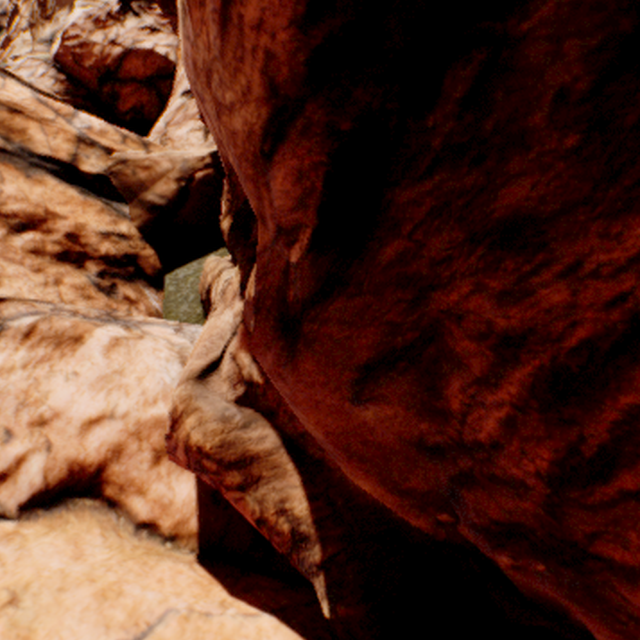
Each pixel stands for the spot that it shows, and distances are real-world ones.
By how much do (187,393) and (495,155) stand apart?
261 inches

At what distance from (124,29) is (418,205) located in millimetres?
33183

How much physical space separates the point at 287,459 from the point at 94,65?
100 ft

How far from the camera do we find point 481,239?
3843mm

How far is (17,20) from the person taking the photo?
81.0m

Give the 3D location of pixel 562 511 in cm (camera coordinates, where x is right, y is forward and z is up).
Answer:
(158, 364, -124)

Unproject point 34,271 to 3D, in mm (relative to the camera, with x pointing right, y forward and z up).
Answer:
(-7725, 16459, 1359)

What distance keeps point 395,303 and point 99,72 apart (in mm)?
32609

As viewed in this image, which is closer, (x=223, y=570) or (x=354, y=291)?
(x=354, y=291)

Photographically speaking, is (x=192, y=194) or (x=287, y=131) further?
(x=192, y=194)

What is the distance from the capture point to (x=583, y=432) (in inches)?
134

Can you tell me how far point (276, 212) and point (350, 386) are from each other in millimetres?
1681

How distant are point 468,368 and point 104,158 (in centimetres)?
2027

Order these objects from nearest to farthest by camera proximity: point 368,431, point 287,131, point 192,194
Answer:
point 287,131 → point 368,431 → point 192,194

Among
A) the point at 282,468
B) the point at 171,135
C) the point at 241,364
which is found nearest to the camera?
the point at 282,468

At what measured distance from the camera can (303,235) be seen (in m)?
5.15

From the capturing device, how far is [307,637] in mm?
7806

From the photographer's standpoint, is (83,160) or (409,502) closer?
(409,502)

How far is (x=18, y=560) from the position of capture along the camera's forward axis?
31.5 ft

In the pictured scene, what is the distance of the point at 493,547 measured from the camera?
4479 millimetres

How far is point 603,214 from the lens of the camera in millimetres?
3161

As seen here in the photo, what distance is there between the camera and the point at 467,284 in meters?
3.83

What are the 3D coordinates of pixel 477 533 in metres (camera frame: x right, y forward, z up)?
(1.30, 4.62, -1.73)
